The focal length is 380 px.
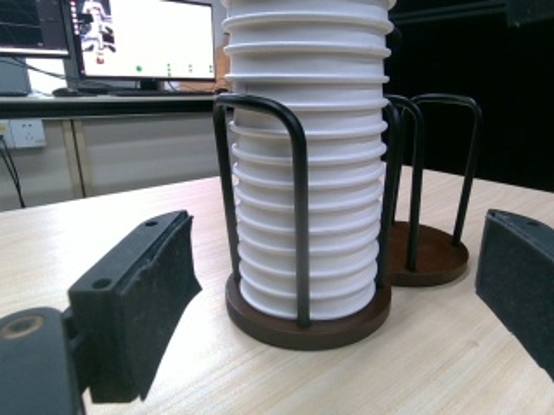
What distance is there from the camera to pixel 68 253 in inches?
12.78

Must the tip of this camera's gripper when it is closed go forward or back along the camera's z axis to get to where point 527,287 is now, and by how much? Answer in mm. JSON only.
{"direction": "back", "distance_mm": 38}

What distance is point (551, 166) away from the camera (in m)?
0.90

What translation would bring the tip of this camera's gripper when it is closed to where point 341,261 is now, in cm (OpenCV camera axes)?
(1.9, 2.2, 8.7)

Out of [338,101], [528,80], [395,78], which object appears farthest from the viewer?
[395,78]

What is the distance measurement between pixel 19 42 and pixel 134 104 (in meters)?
0.65

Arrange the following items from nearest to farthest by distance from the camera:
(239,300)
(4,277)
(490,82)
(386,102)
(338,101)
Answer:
(338,101)
(386,102)
(239,300)
(4,277)
(490,82)

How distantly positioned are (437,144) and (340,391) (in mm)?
1165

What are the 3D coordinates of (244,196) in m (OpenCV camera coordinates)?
(-0.017, -0.006, 0.203)

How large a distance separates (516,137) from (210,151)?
1.18 meters

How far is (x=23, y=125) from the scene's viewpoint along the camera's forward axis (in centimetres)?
124.7

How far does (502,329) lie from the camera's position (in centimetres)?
21.3

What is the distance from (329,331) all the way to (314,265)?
0.04 m

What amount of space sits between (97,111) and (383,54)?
1257 mm

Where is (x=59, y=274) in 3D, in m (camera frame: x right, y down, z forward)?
(-0.162, 0.050, 0.289)

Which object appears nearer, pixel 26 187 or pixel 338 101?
pixel 338 101

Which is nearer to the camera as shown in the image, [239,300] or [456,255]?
[239,300]

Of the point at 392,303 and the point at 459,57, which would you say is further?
the point at 459,57

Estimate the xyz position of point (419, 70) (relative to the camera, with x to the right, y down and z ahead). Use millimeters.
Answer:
(470, -453, 1208)

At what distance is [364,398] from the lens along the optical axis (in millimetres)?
170

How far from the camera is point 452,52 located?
1094 mm

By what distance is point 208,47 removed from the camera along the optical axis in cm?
185.8

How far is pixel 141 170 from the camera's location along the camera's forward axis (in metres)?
1.54

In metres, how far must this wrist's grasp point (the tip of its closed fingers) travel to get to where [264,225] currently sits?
0.09

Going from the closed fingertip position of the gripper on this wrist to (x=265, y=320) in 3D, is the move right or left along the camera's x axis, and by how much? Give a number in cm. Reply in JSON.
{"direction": "left", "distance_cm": 2.2}

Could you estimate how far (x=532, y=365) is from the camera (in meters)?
0.18

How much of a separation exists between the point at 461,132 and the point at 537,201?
732 millimetres
